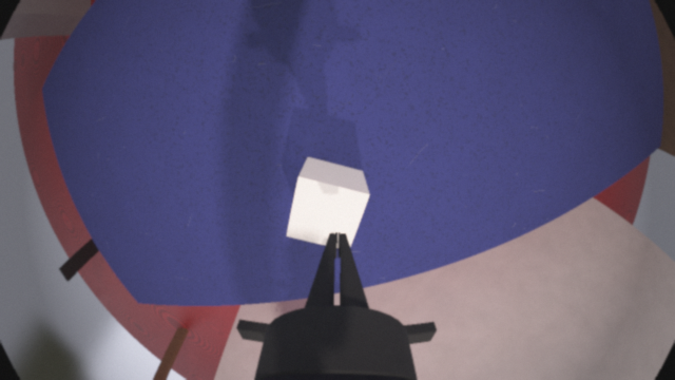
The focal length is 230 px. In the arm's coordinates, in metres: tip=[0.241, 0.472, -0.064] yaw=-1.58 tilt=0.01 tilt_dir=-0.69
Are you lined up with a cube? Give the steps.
Cube: at (327, 202)
Spot straight below the gripper: (337, 217)
Offset right in the image ≈ -0.008 m
Offset up in the image ≈ 0.014 m
Image right, in the arm's axes = (cos(yaw), sin(yaw)) = (cos(-1.58), sin(-1.58)) = (-0.009, -1.000)
Image up, in the arm's axes = (-sin(yaw), cos(yaw)) = (1.000, -0.009)
Move = offset right * image right + offset up * image up = -0.008 * (-0.009, -1.000) + 0.014 * (1.000, -0.009) = (0.014, 0.008) m
Target = tip + move = (0.241, 0.472) + (0.014, 0.008) = (0.255, 0.480) m
Length of the move = sqrt(0.014^2 + 0.008^2) = 0.016 m
Lined up (within 0.02 m)? 0.016 < 0.02, so yes
